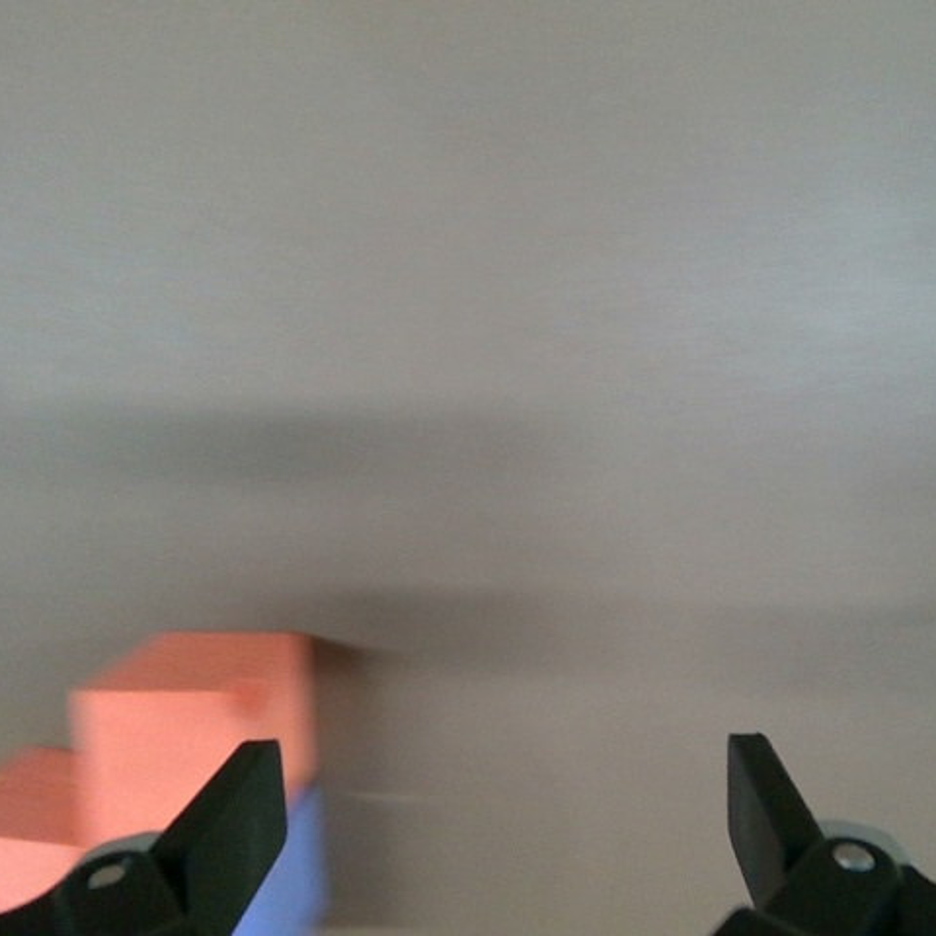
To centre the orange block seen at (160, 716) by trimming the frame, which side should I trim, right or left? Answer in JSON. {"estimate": "right"}
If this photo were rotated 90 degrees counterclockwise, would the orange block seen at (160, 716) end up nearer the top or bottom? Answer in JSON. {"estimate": "bottom"}
